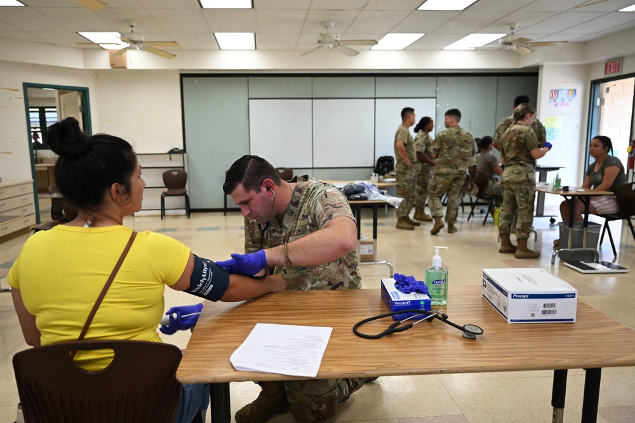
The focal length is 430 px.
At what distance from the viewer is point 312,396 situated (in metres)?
1.75

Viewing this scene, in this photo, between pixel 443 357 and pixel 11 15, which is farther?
pixel 11 15

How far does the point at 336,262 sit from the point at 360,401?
2.41ft

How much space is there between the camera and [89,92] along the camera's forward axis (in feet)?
24.3

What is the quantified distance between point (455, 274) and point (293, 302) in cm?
297

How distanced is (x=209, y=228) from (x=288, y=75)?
3156mm

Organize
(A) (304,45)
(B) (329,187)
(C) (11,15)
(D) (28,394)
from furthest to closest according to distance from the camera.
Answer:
(A) (304,45) → (C) (11,15) → (B) (329,187) → (D) (28,394)

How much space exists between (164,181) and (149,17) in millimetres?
2911

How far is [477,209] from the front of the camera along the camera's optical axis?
26.6ft

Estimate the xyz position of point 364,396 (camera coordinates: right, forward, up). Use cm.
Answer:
(24, 217, -92)

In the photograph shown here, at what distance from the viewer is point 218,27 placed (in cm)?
584

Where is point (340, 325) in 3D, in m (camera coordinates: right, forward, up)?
(0.07, 1.36, -0.36)

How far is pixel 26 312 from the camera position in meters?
1.24

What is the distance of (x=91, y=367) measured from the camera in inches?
44.8

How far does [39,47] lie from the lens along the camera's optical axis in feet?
21.4

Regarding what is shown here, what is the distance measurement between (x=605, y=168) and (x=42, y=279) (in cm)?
529

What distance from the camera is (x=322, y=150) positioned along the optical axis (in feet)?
26.2

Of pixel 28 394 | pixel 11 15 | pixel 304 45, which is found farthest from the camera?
pixel 304 45

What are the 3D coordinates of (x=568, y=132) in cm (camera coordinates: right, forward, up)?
(444, 768, 140)

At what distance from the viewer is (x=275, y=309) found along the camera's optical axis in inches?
58.7

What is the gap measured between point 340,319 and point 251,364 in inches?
15.2

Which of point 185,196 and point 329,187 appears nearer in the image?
point 329,187
